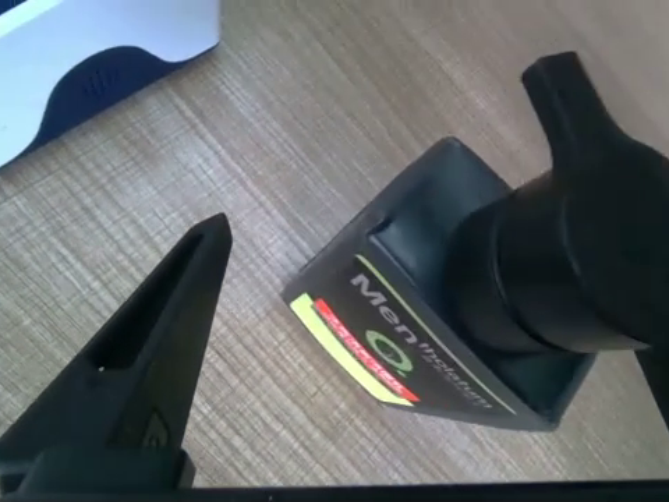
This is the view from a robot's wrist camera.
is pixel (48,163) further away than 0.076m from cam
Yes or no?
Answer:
Yes
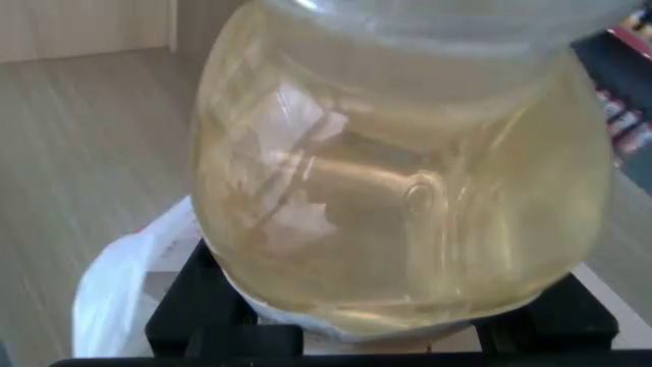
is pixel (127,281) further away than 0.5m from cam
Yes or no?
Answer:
No
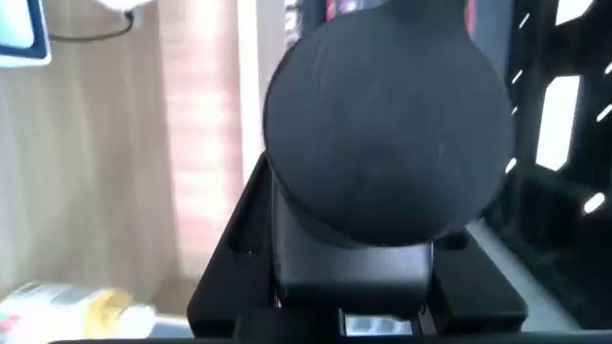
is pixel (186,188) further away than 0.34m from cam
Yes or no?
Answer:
Yes
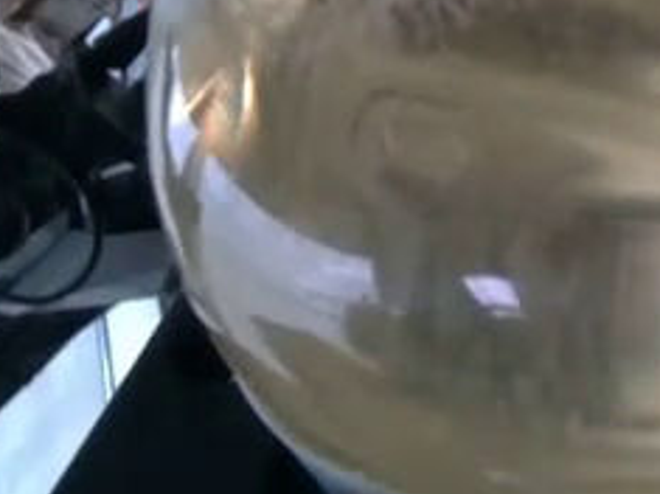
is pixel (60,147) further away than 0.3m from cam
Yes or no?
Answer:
Yes
